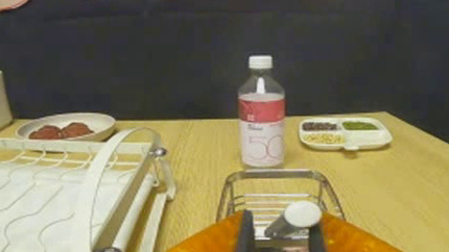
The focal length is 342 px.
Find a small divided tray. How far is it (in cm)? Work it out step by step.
Location: (345, 132)
Edge pixels: (297, 134), (391, 134)
Size in pixels = 391 − 297 = 94 px
Real size ≈ 17.6 cm
Distance from the camera = focal length × real size / size in pixels = 342 × 17.6 / 94 = 64.0 cm
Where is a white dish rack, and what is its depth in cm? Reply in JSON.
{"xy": [6, 195], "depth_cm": 31.0}
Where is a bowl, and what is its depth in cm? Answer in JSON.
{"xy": [68, 127], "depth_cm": 57.5}
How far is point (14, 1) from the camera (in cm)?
66.6
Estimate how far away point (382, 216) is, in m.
0.34
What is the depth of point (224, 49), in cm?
74.8
